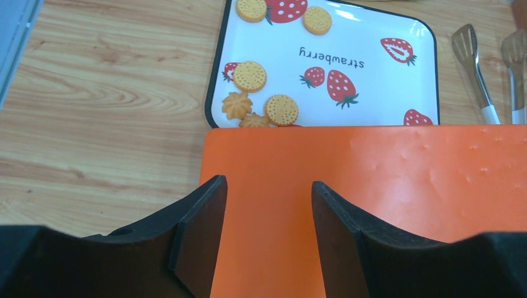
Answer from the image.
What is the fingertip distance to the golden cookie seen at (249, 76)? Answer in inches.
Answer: about 10.7 inches
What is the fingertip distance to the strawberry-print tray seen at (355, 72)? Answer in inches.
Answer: about 13.5 inches
